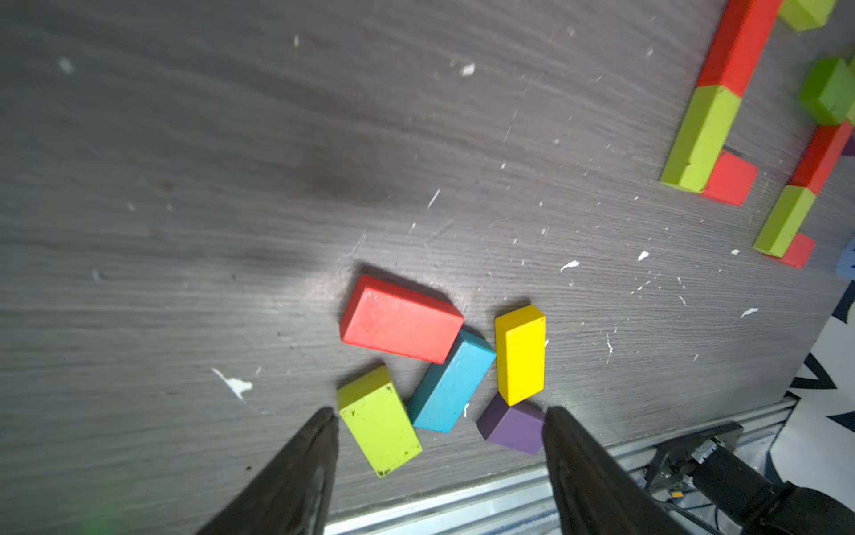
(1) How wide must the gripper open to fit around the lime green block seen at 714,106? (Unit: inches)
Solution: Looks like 1.2 in.
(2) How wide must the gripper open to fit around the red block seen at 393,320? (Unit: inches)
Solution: Looks like 1.2 in.
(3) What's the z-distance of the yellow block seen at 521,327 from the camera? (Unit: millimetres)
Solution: That's 185 mm.
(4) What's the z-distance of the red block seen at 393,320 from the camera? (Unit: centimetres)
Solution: It's 14.9 cm away.
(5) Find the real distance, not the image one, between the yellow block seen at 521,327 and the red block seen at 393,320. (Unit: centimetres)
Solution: Approximately 8.3 cm.
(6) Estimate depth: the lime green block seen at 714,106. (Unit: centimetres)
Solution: Maybe 18.8 cm.
